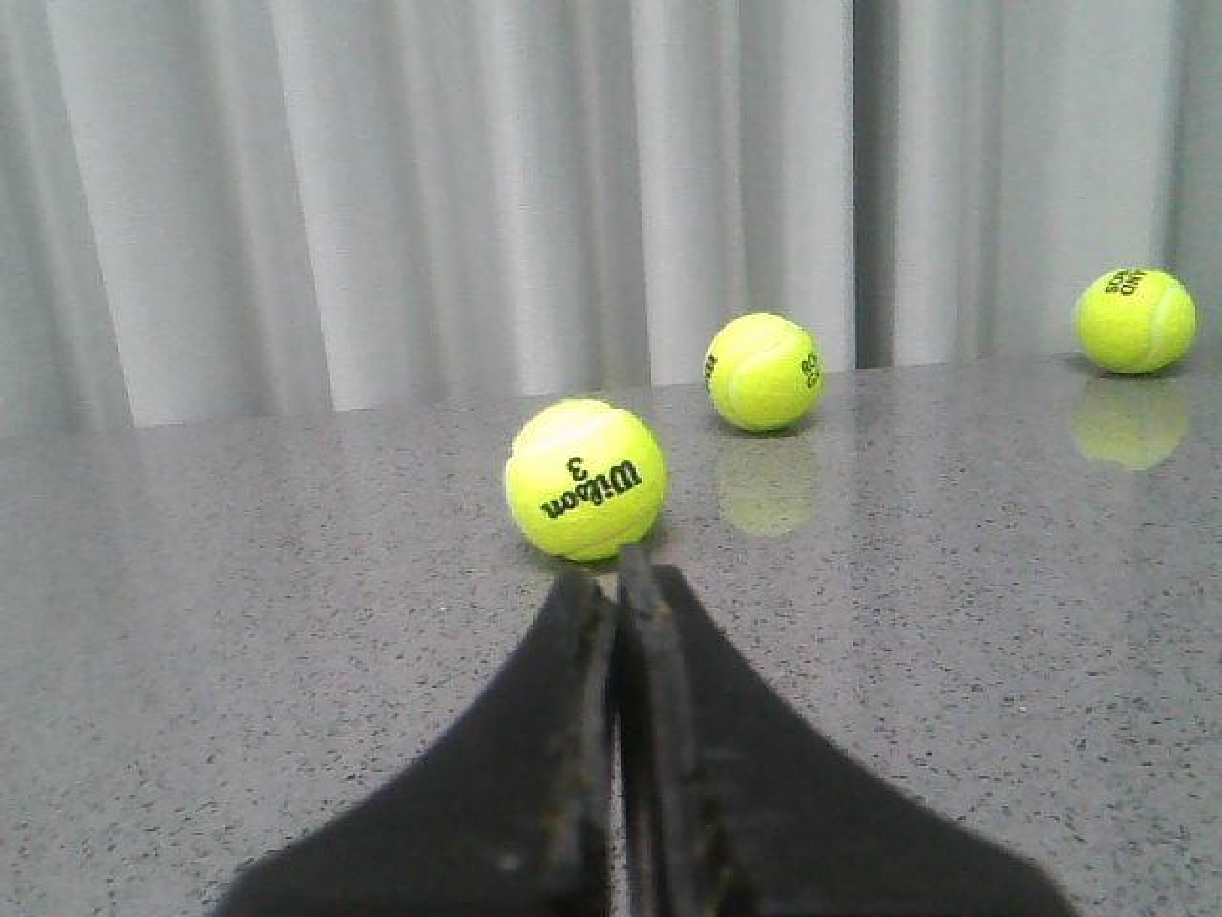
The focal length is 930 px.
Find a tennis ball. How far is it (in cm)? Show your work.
Position in the image: (587, 467)
Edge pixels: (510, 455), (659, 505)
Span in the image = sqrt((659 - 510)**2 + (505 - 455)**2) = 157 px
Real span ~ 6.5 cm
Depth = focal length * real span / span in the image = 930 * 6.5 / 157 = 38.5 cm
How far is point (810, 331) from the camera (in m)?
0.672
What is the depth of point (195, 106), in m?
0.626
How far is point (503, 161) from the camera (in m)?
0.623
